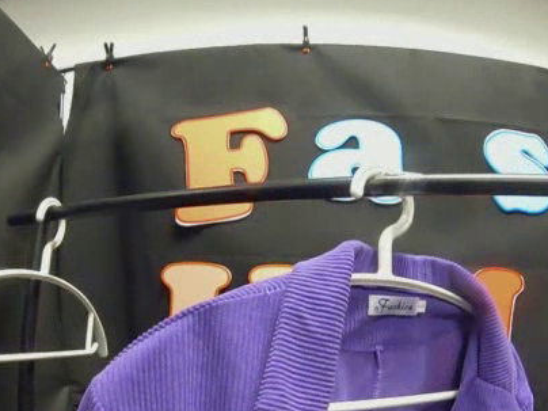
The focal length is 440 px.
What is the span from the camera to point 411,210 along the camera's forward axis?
0.319 metres

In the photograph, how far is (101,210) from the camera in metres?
0.389

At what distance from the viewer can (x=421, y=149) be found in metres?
0.973

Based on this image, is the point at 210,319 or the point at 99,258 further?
the point at 99,258

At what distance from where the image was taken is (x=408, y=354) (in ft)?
0.944

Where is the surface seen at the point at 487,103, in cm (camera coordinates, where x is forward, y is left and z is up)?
(101.5, -56.0, 32.5)

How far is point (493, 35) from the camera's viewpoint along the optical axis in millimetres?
1518

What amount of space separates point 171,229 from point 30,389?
0.583 meters

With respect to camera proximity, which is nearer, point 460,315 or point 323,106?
point 460,315

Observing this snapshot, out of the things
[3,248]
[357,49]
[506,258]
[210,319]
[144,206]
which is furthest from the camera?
[357,49]

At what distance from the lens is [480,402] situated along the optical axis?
25.4cm

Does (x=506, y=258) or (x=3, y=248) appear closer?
(x=3, y=248)

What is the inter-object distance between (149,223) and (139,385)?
75.6 cm

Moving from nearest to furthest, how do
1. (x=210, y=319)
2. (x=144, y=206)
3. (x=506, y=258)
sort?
1. (x=210, y=319)
2. (x=144, y=206)
3. (x=506, y=258)

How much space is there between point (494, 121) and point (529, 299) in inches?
19.40

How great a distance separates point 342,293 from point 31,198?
816 millimetres

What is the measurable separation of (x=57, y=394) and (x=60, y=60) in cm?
100.7

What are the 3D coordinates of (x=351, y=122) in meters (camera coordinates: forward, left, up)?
(0.997, -0.185, 0.224)

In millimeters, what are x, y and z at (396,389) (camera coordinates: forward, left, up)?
(273, -92, -142)

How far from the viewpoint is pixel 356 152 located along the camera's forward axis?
970 millimetres

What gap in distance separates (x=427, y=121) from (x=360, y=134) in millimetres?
183

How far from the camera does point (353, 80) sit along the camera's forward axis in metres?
1.042

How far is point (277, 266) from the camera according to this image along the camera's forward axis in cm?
89.3
